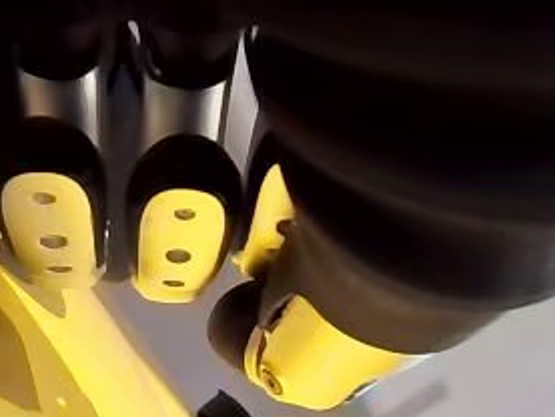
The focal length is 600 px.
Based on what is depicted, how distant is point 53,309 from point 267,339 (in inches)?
4.21

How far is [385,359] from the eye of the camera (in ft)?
0.305

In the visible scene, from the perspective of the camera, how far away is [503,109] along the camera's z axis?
0.067m

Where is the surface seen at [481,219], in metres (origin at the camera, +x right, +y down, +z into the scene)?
(0.023, 0.002, 0.075)

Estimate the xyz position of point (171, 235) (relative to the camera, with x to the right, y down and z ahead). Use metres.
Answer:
(-0.018, 0.005, 0.103)

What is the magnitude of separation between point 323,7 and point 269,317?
0.054 meters

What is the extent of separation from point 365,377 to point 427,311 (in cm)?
2.8

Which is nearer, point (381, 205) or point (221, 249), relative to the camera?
point (381, 205)

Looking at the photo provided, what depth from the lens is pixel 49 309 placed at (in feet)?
0.604

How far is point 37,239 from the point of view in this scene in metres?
0.115

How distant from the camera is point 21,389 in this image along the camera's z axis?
0.115m

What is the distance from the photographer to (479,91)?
6.6 centimetres

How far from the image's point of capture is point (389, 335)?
8.5 cm

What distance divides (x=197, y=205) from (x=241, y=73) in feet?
0.188

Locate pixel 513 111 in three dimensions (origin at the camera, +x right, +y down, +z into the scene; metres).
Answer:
(0.023, -0.009, 0.067)

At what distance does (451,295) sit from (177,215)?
0.047m

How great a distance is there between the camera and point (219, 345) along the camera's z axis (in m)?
0.124

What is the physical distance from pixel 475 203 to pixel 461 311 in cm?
1.4

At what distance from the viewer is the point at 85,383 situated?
161mm

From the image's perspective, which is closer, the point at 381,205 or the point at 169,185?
the point at 381,205
